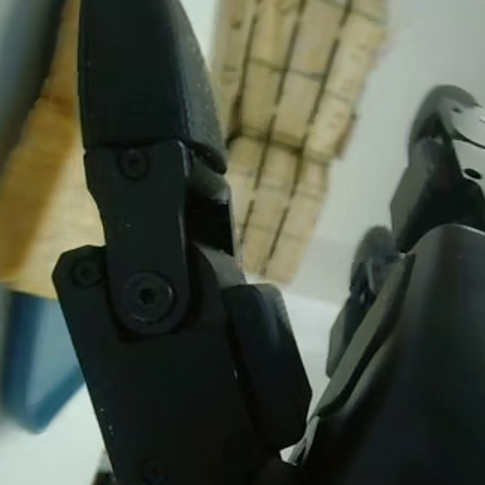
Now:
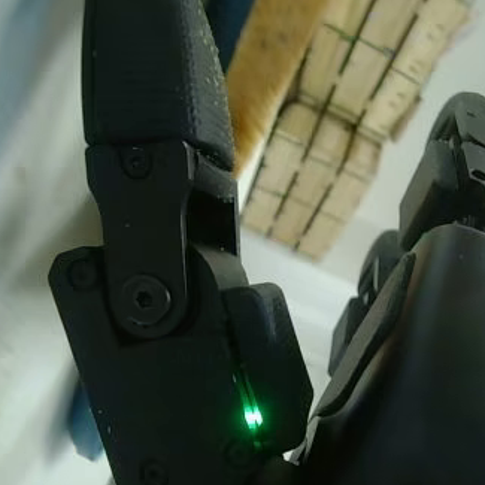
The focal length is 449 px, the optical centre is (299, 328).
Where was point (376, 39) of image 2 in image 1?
[305, 67]
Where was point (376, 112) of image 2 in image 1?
[318, 134]
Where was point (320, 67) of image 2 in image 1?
[256, 101]
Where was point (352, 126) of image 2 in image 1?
[298, 150]
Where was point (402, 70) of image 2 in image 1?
[334, 92]
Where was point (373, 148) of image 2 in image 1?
[321, 168]
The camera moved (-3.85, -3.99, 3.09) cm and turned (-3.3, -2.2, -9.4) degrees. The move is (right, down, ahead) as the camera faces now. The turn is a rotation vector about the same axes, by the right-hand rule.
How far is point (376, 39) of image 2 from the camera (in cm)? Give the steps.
Same point in image 1: (305, 67)
Lens distortion: small
Without the rotation = (305, 67) rotated by (3.3, 2.2, 9.4) degrees = (369, 37)
Disparity in x = 369 - 376 = -7 px, too small to triangulate
Estimated depth ~ 298.4 cm
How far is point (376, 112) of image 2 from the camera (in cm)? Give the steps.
Same point in image 1: (318, 134)
Lens distortion: small
Without the rotation = (318, 134) rotated by (3.3, 2.2, 9.4) degrees = (371, 109)
Disparity in x = 371 - 376 = -5 px, too small to triangulate
Estimated depth ~ 328.3 cm
